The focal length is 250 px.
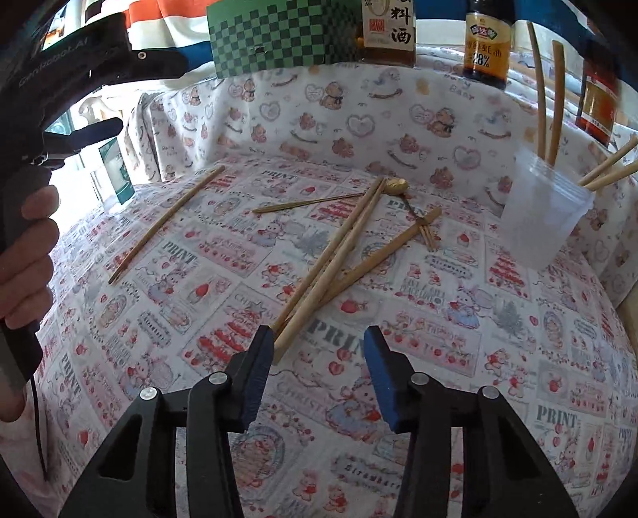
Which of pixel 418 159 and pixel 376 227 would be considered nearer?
pixel 376 227

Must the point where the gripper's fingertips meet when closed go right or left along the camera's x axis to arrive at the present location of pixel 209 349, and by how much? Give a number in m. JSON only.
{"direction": "left", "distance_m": 0.073}

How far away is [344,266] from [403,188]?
13.5 cm

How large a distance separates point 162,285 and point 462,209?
0.322m

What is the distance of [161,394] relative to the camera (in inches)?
2.56

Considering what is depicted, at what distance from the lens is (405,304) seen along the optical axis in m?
0.164

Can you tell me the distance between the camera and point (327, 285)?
169mm

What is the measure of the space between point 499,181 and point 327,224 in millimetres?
220

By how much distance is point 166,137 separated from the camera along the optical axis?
407 millimetres

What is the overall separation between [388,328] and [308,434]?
3.26 inches

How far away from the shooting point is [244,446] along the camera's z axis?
4.01 inches

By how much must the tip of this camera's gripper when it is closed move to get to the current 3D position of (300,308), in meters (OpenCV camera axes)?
(-0.013, -0.011, 0.025)

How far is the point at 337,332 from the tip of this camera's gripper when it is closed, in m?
0.025

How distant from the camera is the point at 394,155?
270 mm

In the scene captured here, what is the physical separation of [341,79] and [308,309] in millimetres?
261

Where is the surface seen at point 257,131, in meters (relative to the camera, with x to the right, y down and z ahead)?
(-0.094, -0.209, 0.321)

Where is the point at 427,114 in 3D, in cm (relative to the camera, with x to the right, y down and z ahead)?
(12.3, -17.5, 21.6)

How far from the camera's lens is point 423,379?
74 millimetres

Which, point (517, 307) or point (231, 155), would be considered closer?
point (517, 307)

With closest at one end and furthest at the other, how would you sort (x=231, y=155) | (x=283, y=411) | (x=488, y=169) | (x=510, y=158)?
(x=283, y=411), (x=510, y=158), (x=488, y=169), (x=231, y=155)

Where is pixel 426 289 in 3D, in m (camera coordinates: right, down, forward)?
(0.080, 0.016, 0.171)

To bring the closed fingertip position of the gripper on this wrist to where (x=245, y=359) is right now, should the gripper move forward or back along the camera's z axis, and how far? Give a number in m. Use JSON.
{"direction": "back", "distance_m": 0.041}

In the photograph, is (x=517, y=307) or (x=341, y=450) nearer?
(x=341, y=450)

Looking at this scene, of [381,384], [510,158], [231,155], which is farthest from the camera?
[231,155]

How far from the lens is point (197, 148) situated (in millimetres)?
403

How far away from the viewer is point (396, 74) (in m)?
0.197

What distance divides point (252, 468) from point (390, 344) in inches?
4.35
